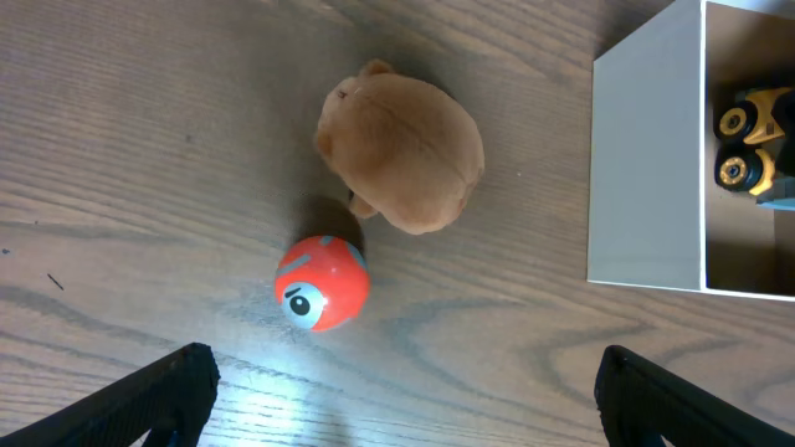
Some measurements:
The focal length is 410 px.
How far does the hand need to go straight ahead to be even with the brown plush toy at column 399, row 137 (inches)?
5.9 inches
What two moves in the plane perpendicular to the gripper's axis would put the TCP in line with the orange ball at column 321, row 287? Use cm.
Left by 4.4 centimeters, down by 6.0 centimeters
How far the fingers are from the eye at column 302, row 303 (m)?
0.145 meters
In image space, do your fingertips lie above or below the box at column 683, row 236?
Below
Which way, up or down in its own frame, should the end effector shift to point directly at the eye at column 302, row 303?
Down
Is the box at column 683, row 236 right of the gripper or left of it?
Right
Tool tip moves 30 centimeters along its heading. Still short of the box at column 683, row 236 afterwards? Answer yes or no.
No
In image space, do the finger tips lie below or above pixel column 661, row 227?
Below
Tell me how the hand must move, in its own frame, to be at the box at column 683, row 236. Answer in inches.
Right by 6.5 inches, down by 1.4 inches, forward by 5.3 inches
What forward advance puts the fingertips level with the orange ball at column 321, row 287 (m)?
0.118 meters
